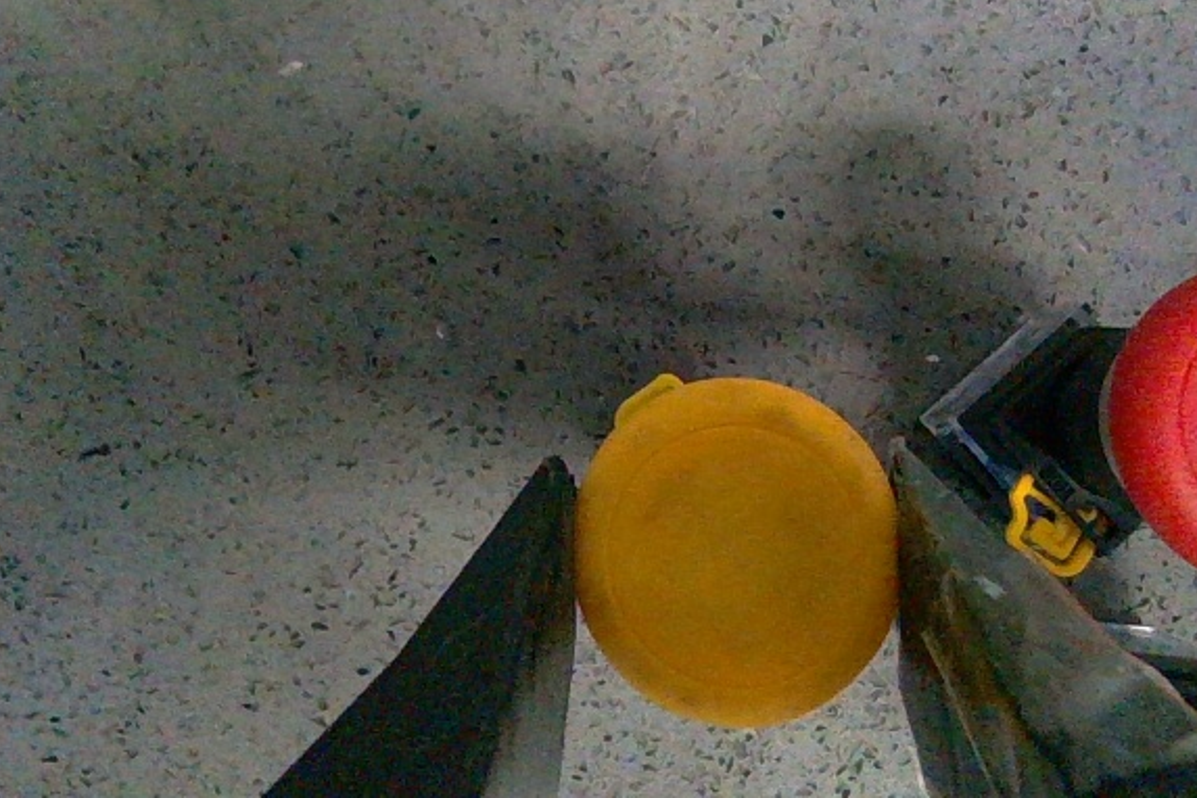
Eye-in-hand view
- the yellow button at (738, 548) est. width (centimetres): 3.6
